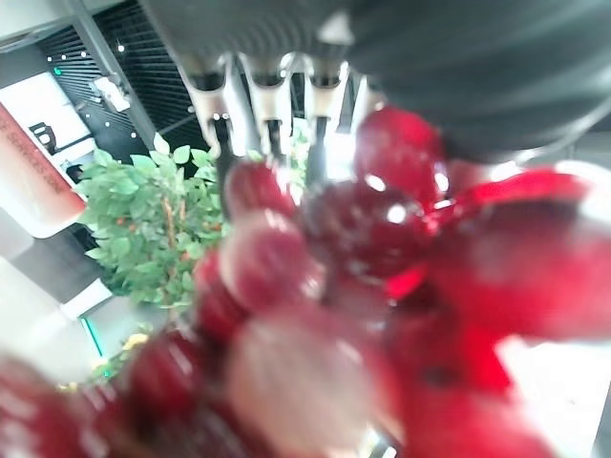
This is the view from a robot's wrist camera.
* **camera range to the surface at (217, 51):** 10 cm.
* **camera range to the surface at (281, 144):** 18 cm.
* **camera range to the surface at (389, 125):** 13 cm.
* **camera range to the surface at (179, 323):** 13 cm.
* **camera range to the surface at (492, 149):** 10 cm.
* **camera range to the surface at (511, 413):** 10 cm.
